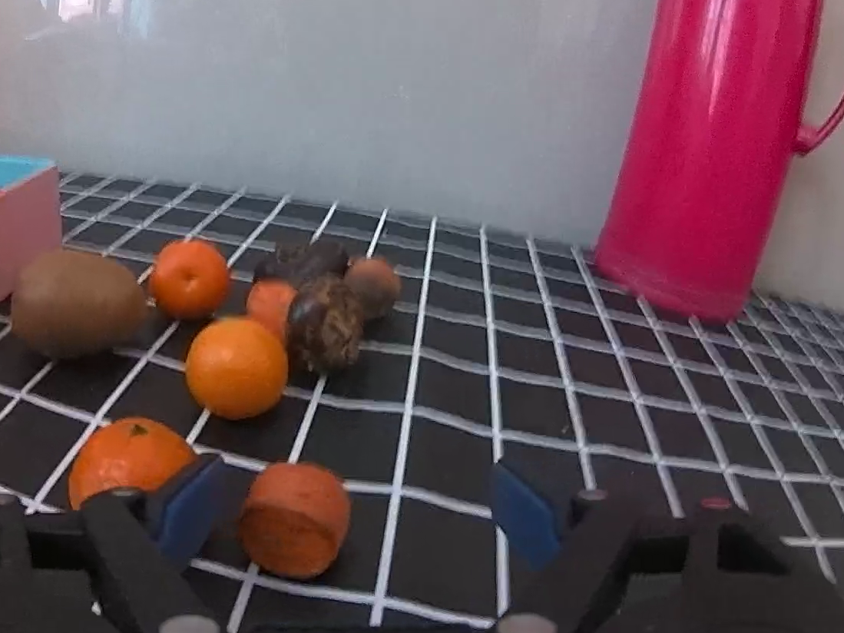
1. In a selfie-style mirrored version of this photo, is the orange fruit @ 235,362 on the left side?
no
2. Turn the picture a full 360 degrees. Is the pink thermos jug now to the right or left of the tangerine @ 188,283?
right
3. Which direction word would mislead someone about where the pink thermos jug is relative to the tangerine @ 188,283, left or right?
left
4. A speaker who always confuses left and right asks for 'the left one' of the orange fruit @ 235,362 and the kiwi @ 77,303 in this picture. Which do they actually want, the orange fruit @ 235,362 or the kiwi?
the orange fruit
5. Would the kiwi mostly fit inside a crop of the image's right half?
no
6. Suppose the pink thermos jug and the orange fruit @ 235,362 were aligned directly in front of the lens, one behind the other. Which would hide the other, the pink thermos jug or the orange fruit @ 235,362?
the orange fruit
